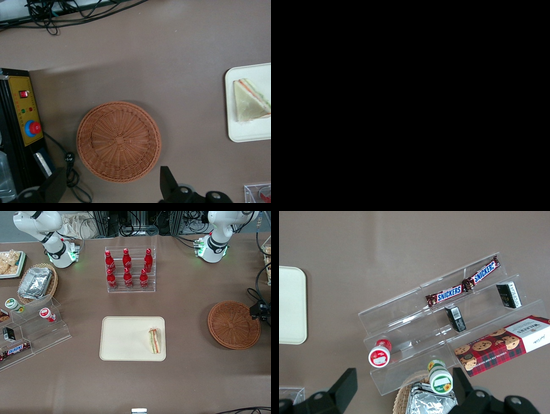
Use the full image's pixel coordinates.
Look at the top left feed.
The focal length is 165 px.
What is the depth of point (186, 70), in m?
0.57
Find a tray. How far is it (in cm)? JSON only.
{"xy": [237, 133], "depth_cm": 58.2}
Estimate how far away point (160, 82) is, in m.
0.58
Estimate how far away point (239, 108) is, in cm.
57.1
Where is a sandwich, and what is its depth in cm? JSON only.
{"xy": [250, 101], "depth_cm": 56.4}
